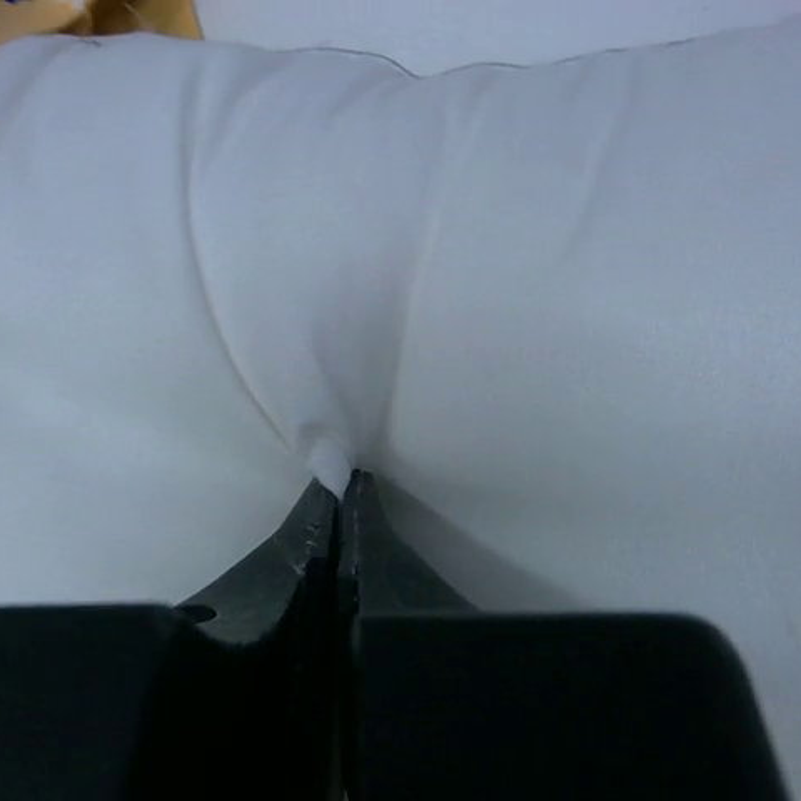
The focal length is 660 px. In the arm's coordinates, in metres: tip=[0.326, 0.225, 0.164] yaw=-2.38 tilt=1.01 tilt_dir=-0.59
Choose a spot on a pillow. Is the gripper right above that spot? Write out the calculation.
Pillow: at (583, 251)
Where the gripper would land: (345, 482)
Offset right in the image ≈ 0.054 m
Offset up in the image ≈ 0.049 m
Image right, in the arm's axes = (cos(yaw), sin(yaw)) = (cos(-2.38), sin(-2.38)) = (-0.724, -0.690)
Image up, in the arm's axes = (-sin(yaw), cos(yaw)) = (0.690, -0.724)
Move = offset right × image right + offset up × image up = 0.054 × (-0.724, -0.690) + 0.049 × (0.690, -0.724) = (-0.005, -0.073) m
Target = tip + move = (0.326, 0.225) + (-0.005, -0.073) = (0.321, 0.152) m
Distance to move = √((-0.005)² + (-0.073)²) = 0.073 m
Lined up (within 0.02 m)? 0.073 ≥ 0.02, so no
